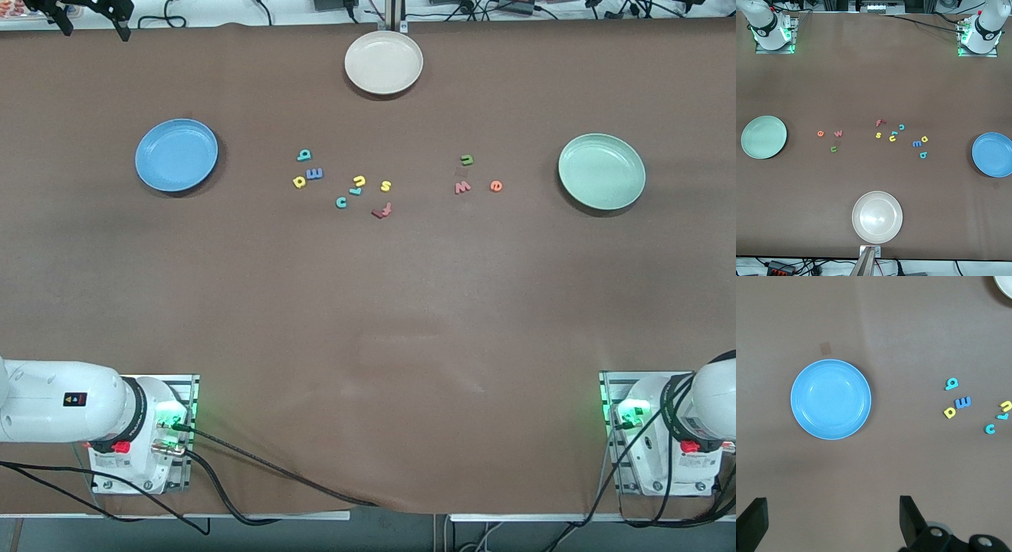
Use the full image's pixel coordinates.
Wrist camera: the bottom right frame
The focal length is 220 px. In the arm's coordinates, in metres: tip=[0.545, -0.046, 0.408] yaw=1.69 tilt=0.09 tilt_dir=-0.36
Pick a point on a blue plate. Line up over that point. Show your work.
Blue plate: pixel (830, 398)
Where the gripper would land: (851, 414)
Error right in the image ≈ -0.054 m
Error up in the image ≈ 0.039 m
Image right, in the arm's axes = (cos(yaw), sin(yaw)) = (cos(1.69), sin(1.69)) = (-0.119, 0.993)
Image up, in the arm's axes = (-sin(yaw), cos(yaw)) = (-0.993, -0.119)
Move = error right × image right + error up × image up = -0.054 × (-0.119, 0.993) + 0.039 × (-0.993, -0.119) = (-0.032, -0.058) m
New position = tip + move = (0.545, -0.046) + (-0.032, -0.058) = (0.513, -0.104) m
Distance to move = √((-0.032)² + (-0.058)²) = 0.066 m
Lined up before moving (within 0.02 m)? 0.066 ≥ 0.02, so no
